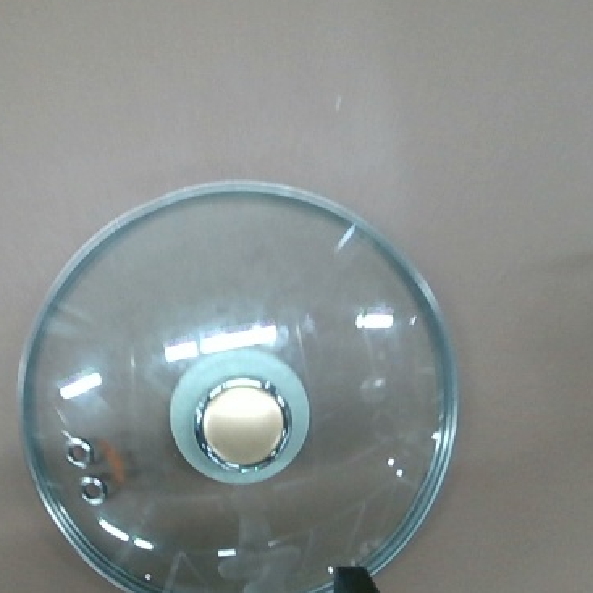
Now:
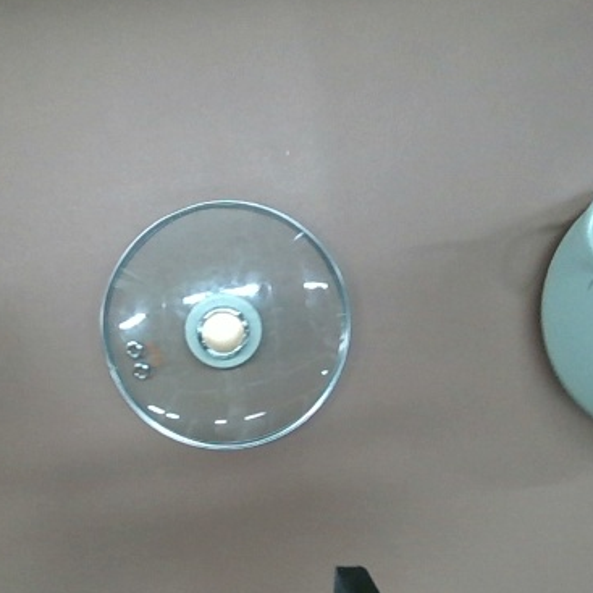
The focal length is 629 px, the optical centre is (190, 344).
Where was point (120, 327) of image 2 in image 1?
[54, 410]
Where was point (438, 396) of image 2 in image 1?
out of view
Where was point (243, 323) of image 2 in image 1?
[276, 404]
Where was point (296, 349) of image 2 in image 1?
[364, 441]
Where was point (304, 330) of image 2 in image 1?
[377, 407]
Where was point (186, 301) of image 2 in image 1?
[170, 362]
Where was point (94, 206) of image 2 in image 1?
[6, 199]
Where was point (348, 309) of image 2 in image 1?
[452, 369]
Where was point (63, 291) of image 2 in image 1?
out of view
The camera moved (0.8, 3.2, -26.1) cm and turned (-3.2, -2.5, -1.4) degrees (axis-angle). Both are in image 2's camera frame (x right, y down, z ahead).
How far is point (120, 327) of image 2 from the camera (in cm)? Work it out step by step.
Match in image 1: (54, 410)
Lens distortion: small
Corrected for the turn = (54, 410) rotated by (3.2, 2.5, 1.4) degrees = (82, 371)
Disparity in y = 371 - 327 = 44 px
Pixels from centre = 371 - 344 = 27 px
Depth = (focal length * move down - pixels from centre * move ahead) / disparity = (629 * 3.2 - 27 * (-26.1)) / 44 = (2012.8 - (-704.7)) / 44 = 2717.5 / 44 = 61.8 cm
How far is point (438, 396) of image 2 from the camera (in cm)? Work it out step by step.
Match in image 1: out of view, so can't triangulate
Estimated depth ~ 60.4 cm
